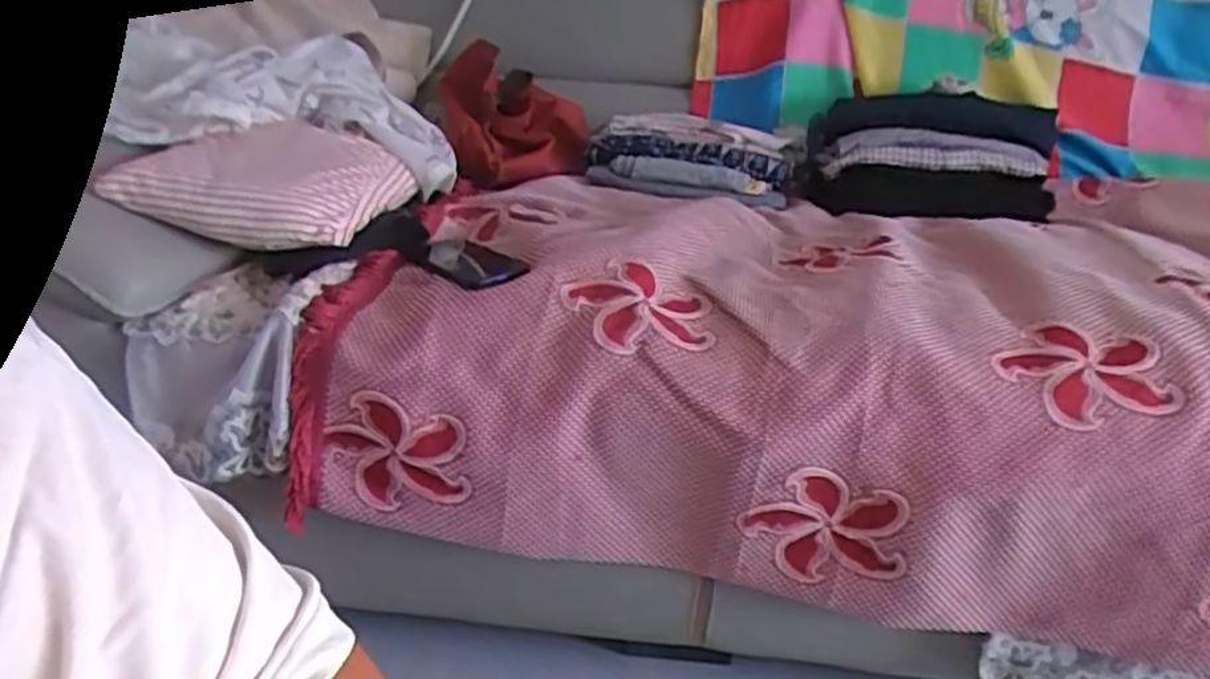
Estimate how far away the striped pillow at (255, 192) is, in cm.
99.8
